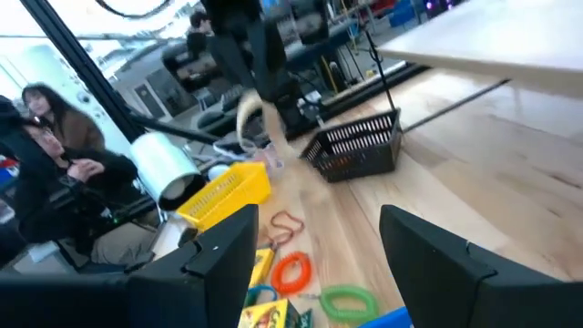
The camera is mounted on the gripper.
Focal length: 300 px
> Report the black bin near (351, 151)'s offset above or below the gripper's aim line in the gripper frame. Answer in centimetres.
Down 7.7cm
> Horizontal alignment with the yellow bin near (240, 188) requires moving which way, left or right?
Left
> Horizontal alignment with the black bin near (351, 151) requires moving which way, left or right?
Right
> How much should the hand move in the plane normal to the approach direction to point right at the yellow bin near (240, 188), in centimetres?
Left 9.8cm / down 15.4cm
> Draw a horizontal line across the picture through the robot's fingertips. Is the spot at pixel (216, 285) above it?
No
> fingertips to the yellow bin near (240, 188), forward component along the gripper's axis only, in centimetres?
35.8cm
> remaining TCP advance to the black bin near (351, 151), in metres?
0.321m
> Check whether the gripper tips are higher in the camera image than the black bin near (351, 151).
No
